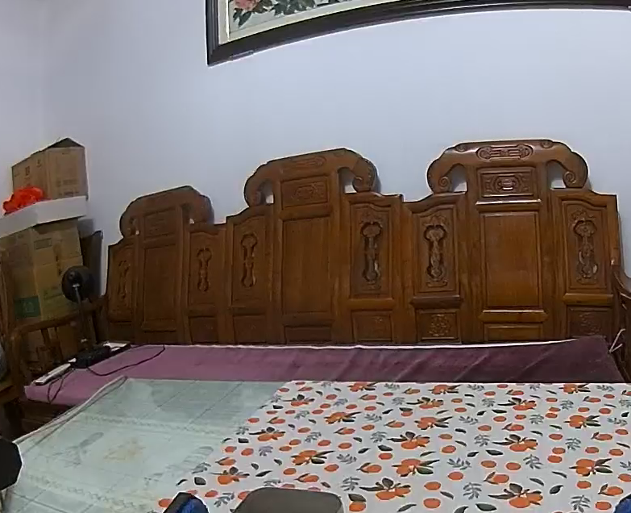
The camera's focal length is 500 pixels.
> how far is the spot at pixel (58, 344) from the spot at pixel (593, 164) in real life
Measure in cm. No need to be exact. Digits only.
215
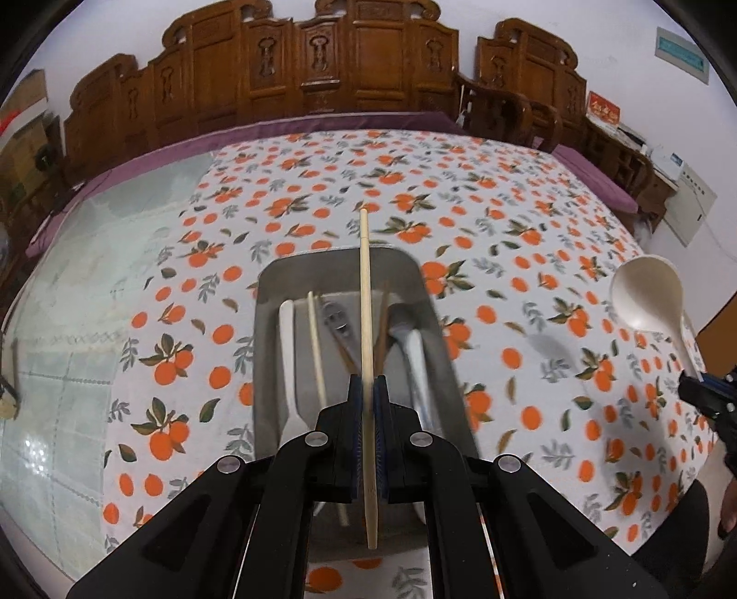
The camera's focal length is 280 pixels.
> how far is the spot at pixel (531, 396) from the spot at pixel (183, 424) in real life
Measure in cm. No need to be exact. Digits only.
29
